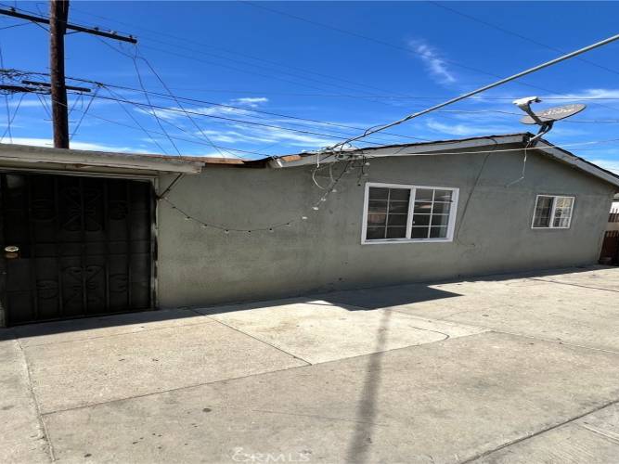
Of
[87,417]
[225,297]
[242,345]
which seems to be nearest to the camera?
[87,417]

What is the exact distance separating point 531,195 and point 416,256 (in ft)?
14.0

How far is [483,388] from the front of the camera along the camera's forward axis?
3773mm

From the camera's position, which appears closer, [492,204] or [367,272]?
[367,272]

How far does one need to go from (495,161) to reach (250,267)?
22.4ft

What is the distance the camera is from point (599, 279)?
10322 millimetres

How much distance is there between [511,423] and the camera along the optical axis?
3.16 metres

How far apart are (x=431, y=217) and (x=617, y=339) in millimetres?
4277

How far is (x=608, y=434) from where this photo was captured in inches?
121

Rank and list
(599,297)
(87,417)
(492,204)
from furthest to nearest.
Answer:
(492,204) → (599,297) → (87,417)

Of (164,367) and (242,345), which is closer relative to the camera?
(164,367)

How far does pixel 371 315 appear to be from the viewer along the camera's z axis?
6.17 meters

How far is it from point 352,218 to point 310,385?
4.50 metres

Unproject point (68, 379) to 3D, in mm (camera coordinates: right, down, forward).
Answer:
(-2265, 1380, 3604)

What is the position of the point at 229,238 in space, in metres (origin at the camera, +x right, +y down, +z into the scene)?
(-1.32, 0.10, 6.43)

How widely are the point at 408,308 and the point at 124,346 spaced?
445 centimetres

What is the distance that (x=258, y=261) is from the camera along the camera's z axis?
6.78 m

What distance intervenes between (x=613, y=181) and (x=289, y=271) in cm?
1085

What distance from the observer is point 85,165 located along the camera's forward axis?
4.80 meters

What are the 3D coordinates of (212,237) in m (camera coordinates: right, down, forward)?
(-1.57, 0.08, 6.26)

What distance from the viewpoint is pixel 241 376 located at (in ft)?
12.6

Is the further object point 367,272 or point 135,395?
point 367,272

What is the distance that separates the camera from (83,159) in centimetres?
441
